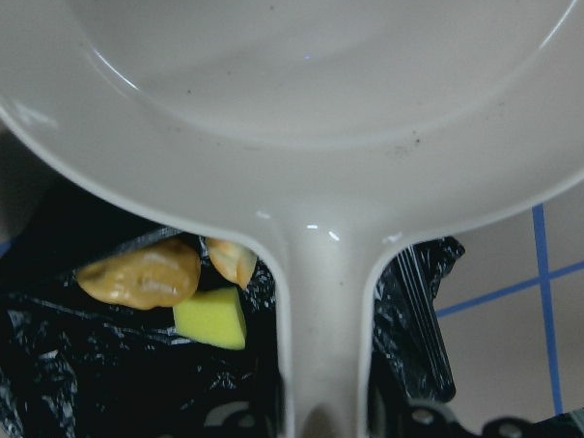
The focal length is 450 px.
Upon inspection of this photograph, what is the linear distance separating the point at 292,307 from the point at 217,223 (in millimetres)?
37

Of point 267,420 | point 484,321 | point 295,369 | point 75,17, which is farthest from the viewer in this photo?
point 484,321

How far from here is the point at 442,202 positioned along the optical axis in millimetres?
154

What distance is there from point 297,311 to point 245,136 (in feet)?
0.262

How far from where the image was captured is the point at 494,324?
47.4 centimetres

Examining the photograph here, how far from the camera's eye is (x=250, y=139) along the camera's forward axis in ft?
0.616

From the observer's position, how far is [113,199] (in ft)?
0.460

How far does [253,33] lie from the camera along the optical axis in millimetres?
177

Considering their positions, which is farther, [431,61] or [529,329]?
[529,329]

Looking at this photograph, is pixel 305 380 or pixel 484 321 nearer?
pixel 305 380

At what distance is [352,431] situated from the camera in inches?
5.68

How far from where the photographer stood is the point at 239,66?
18.2cm

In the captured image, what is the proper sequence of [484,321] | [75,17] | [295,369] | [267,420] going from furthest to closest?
1. [484,321]
2. [75,17]
3. [295,369]
4. [267,420]

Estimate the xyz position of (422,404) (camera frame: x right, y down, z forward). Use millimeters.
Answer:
(35, 49, 119)

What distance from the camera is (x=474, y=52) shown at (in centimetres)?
17.7

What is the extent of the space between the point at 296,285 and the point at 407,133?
0.263ft

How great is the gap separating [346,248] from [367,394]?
48 mm

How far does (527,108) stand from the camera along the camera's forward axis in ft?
0.551

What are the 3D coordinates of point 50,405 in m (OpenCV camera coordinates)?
(-0.181, 0.140, 0.332)

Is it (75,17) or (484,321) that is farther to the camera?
(484,321)

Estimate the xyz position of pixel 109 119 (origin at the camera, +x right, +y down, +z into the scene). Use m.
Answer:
(-0.069, -0.038, 0.169)

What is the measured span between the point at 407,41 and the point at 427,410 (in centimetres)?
13.5

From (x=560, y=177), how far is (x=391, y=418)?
8.9cm
